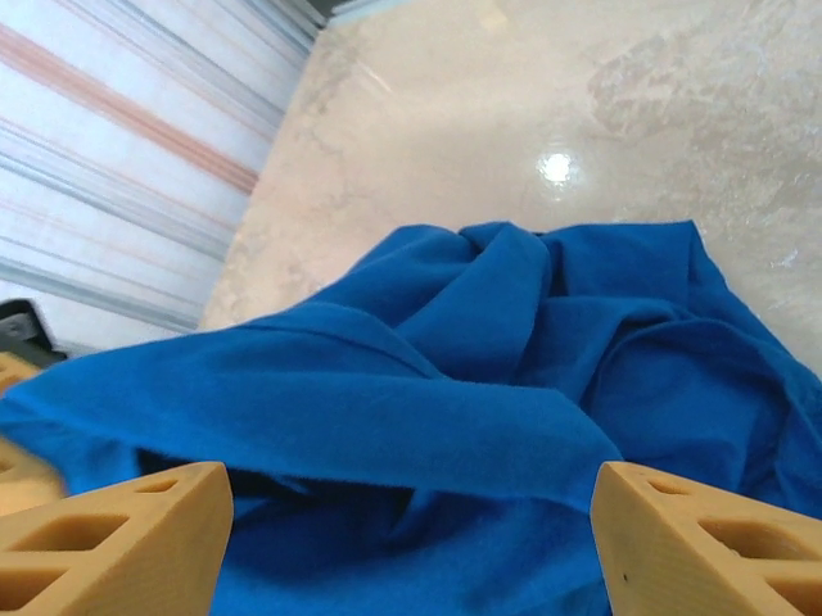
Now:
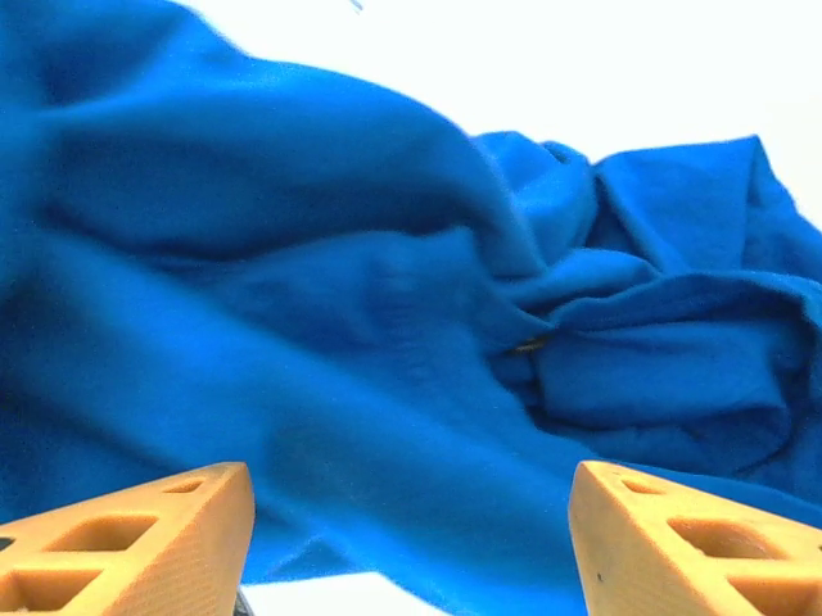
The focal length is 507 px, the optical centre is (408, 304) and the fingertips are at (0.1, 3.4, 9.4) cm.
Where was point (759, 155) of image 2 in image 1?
[695, 238]
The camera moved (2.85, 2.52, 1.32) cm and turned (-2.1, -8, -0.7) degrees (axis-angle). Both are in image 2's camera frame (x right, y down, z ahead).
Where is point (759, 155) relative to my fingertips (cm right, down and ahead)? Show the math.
Match in image 1: (695, 238)
Lens distortion: small
Without the rotation = (695, 238) rotated by (2.1, 8, 0.7) degrees = (800, 216)
Disparity in y = 216 − 155 = 61 px
Pixels from centre = 216 − 304 = -88 px
Depth = (focal length × move down − pixels from centre × move ahead) / disparity = (507 × 2.52 − (-88) × 1.32) / 61 = (1277.64 − (-116.16)) / 61 = 1393.8 / 61 = 22.8 cm
Right of the camera ≈ 16.0 cm
Down from the camera ≈ -6.7 cm
Offset = (right, down, depth) − fingertips = (16.0, -6.7, 22.8) − (0.1, 3.4, 9.4) = (15.9, -10.1, 13.4) cm
If I closed now, would that point be between the fingertips? no
